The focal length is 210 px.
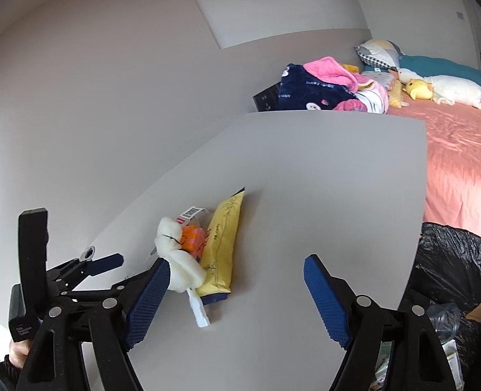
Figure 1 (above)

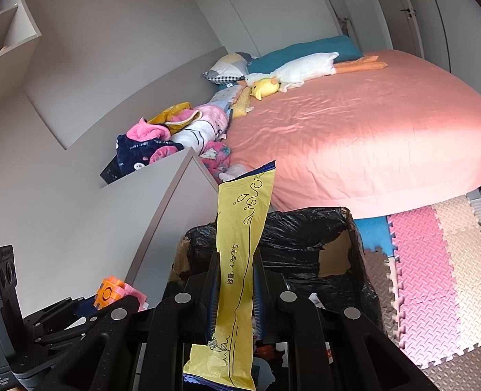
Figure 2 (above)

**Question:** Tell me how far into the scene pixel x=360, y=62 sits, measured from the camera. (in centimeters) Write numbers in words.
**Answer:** one hundred nine centimetres

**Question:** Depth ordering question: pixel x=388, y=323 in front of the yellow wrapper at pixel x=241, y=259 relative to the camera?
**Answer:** nope

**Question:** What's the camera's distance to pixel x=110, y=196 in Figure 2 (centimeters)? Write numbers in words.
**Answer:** fifty-six centimetres

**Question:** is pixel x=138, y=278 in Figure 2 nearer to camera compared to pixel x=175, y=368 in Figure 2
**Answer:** nope

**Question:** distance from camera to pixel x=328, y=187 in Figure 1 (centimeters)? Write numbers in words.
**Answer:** twenty-five centimetres

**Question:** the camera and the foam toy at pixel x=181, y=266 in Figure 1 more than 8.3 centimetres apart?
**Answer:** yep

